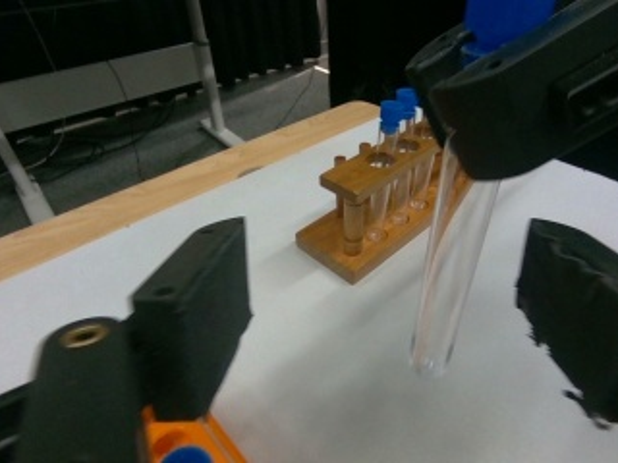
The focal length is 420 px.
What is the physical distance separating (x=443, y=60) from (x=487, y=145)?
2.4cm

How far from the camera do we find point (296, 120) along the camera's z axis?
79.79 inches

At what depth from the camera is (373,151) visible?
0.32m

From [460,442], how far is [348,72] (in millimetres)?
1409

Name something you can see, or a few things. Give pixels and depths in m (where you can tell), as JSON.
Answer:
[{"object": "wooden rack", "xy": [375, 218], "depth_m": 0.330}, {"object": "clear test tube", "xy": [454, 269]}]

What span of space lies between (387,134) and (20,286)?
1.009 ft

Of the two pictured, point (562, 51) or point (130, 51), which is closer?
point (562, 51)

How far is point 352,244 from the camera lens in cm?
32.4

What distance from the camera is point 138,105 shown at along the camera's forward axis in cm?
211.5

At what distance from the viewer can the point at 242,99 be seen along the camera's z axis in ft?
7.34

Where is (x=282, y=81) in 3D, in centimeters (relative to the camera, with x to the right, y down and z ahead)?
(-14.4, -85.3, 241.1)

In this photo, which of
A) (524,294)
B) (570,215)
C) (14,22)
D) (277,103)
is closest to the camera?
(524,294)

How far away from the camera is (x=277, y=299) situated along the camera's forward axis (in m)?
0.32

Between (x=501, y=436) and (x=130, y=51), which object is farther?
(x=130, y=51)

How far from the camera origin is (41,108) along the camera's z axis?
149.1 centimetres

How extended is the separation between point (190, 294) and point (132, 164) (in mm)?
1830

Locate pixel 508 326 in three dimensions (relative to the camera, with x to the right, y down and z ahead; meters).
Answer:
(0.141, 0.068, 0.285)

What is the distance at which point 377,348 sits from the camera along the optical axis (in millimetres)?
280
